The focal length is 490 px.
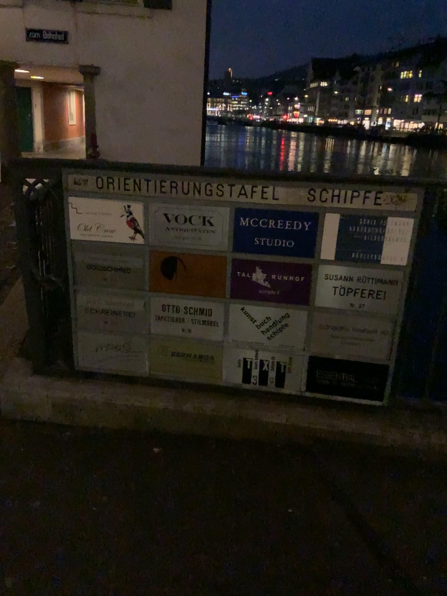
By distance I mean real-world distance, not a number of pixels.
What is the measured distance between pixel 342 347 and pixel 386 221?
0.55 metres

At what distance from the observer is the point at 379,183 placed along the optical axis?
1.84 metres

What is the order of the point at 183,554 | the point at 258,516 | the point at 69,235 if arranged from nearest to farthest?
the point at 183,554 → the point at 258,516 → the point at 69,235

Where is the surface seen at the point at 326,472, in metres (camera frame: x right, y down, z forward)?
(0.41, 0.72, 1.95)

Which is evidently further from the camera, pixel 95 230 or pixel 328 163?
pixel 95 230

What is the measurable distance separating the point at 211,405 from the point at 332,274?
30.9 inches

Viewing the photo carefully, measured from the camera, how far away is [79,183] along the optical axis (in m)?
2.03

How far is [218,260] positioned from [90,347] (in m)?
0.75

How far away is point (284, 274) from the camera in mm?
1999

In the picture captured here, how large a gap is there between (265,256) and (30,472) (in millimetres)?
1280

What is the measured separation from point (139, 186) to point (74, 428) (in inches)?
44.5

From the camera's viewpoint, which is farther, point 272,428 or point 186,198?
point 272,428

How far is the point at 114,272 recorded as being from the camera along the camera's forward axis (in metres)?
2.13

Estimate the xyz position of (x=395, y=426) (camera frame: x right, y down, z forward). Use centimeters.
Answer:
(74, 58, 211)

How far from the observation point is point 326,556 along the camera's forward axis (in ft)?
5.17

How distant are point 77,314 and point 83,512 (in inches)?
33.2

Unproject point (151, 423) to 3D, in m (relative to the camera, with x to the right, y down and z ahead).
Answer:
(-0.32, 0.60, 2.22)

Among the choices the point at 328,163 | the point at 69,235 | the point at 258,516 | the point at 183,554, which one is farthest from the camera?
the point at 69,235

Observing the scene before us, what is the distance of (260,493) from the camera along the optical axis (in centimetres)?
184

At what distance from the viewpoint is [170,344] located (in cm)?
219

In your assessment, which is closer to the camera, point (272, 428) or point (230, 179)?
point (230, 179)

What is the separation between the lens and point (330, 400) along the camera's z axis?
7.12 ft

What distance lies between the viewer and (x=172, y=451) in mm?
2082
